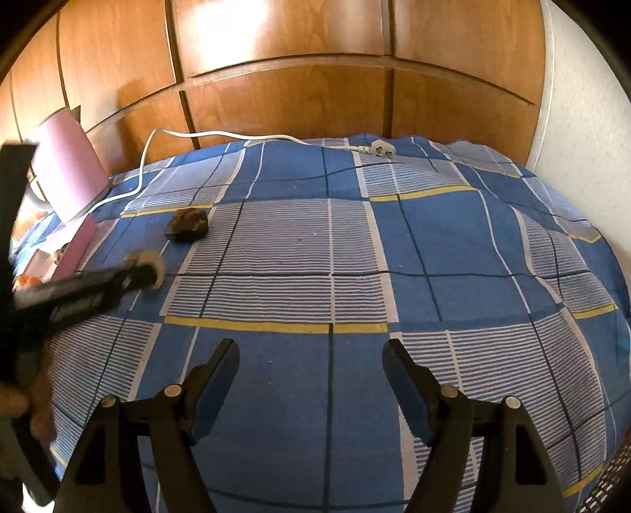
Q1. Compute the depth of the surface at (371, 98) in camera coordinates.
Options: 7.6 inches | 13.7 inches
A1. 13.7 inches

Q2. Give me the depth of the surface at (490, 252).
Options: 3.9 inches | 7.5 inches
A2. 7.5 inches

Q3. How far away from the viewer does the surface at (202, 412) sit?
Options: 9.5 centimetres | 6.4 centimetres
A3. 6.4 centimetres

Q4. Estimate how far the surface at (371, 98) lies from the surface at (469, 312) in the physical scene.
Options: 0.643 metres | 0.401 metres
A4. 0.401 metres

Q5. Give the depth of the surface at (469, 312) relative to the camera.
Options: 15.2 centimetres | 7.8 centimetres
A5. 15.2 centimetres

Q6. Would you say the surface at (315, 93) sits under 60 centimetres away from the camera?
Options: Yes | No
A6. Yes

